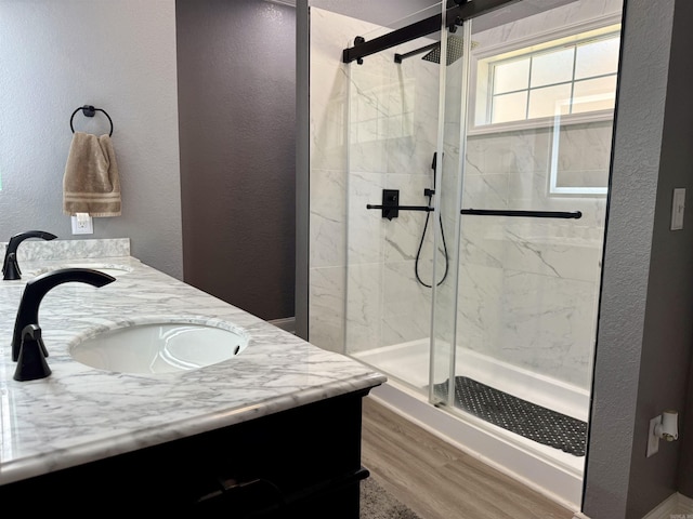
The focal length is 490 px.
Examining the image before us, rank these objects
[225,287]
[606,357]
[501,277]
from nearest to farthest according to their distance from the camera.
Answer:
[606,357]
[501,277]
[225,287]

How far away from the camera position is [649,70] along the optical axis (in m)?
1.34

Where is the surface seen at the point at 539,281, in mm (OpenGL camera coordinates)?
(1096, -126, -2777)

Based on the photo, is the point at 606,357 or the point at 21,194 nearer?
the point at 606,357

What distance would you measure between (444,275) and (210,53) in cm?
216

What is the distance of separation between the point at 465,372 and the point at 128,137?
2161 mm

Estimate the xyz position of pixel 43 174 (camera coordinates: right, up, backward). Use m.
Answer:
(-1.20, 0.34, -1.94)

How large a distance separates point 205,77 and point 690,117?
2797mm

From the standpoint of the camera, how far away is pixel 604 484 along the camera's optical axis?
1535mm

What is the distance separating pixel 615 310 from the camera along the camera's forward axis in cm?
146

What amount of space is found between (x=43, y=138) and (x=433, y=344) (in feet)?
6.55

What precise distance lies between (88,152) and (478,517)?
2014 mm

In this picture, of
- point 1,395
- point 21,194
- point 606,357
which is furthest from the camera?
point 21,194

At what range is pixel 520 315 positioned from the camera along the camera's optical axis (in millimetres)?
2889

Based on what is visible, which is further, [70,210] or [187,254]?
[187,254]

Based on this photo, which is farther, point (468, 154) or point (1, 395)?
point (468, 154)

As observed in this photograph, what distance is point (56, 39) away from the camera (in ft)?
6.21

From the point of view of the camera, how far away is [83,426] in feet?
1.96

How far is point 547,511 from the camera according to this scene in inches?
68.4

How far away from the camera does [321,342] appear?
303 cm

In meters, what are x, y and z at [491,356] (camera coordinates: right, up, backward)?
(0.88, -0.59, -2.99)

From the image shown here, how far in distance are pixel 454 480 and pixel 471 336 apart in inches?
48.9

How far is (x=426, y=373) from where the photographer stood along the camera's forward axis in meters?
2.73
